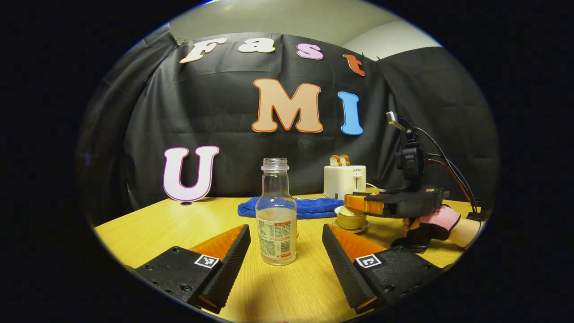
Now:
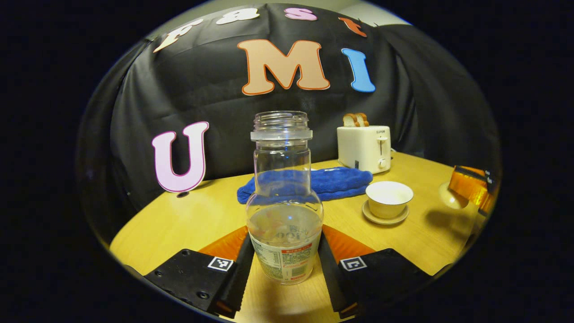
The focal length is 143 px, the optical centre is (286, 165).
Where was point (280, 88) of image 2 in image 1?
[282, 128]
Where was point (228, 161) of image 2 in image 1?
[230, 183]
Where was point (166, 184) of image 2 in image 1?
[171, 192]
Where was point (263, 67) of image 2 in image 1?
[271, 108]
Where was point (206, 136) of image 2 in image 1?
[215, 159]
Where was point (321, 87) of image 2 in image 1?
[315, 130]
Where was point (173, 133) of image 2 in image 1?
[186, 150]
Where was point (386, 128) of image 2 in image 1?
[363, 167]
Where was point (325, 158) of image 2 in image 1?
[313, 191]
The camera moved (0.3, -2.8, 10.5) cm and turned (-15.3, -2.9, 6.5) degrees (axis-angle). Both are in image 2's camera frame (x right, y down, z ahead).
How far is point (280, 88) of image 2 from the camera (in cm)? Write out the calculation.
Match in image 1: (282, 128)
Lens distortion: too large to triangulate
Depth ≈ 45.3 cm
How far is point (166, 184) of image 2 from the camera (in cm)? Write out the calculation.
Match in image 1: (171, 192)
Lens distortion: too large to triangulate
Depth ≈ 40.5 cm
